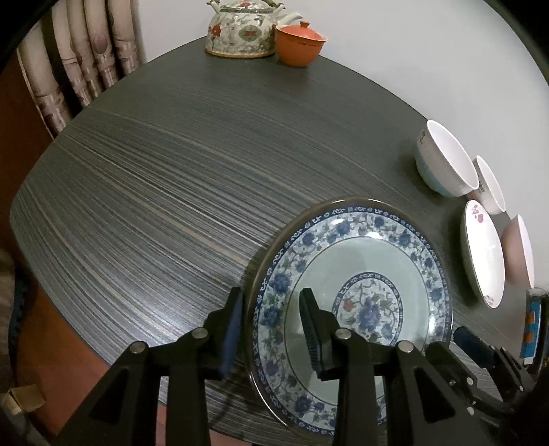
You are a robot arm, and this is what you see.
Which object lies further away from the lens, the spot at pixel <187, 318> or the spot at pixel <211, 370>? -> The spot at pixel <187, 318> is more distant.
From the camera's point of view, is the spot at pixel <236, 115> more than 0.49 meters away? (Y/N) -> N.
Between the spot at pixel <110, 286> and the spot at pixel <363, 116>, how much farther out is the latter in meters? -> Around 0.128 meters, I think.
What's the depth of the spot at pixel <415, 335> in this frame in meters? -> Roughly 0.141 meters.
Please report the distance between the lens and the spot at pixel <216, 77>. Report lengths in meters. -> Approximately 0.230 meters.
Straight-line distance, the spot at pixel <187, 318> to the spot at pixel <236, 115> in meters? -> 0.206 meters or so.
